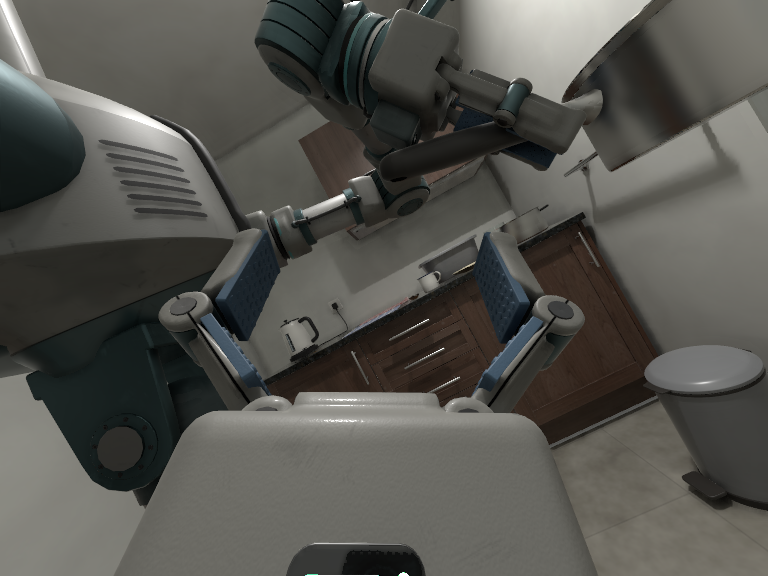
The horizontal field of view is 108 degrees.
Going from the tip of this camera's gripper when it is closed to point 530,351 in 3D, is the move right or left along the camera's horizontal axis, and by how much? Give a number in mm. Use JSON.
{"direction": "right", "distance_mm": 46}

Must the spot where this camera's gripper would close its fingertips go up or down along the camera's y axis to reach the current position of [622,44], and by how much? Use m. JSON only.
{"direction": "up", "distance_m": 0.129}

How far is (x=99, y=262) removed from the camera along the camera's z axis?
0.623 ft

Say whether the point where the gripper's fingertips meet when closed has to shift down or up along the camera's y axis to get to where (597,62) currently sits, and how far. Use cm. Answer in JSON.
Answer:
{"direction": "up", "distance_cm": 12.9}

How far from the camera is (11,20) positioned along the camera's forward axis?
0.947 ft

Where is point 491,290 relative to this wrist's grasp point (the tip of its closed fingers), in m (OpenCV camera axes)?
(0.048, 0.019, -0.018)

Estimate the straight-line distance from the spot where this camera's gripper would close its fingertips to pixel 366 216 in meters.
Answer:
0.398

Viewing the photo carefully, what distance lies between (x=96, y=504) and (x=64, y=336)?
1.134 metres

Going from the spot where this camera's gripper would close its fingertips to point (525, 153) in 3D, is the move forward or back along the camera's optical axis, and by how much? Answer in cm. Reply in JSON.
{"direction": "forward", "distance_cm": 9.3}

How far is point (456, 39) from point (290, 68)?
13.2cm

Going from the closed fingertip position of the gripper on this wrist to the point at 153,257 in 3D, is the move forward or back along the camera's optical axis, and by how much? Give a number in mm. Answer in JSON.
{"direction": "forward", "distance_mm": 80}

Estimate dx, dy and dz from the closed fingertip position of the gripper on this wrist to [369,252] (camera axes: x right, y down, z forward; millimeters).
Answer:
(-95, -224, 1785)

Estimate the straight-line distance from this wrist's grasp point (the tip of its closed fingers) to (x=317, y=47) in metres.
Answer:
0.200

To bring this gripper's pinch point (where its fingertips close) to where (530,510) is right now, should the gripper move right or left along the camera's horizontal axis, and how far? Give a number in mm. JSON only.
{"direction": "right", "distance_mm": 27}

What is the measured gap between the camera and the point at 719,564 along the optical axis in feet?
2.316

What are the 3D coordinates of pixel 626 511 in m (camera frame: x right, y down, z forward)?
(0.788, 0.727, 0.919)

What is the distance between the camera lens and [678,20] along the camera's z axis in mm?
151

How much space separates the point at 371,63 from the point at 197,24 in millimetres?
1637

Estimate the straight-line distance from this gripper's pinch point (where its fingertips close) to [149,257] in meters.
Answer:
0.189

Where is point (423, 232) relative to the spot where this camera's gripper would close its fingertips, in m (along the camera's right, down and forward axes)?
(0.268, -0.353, 1.753)
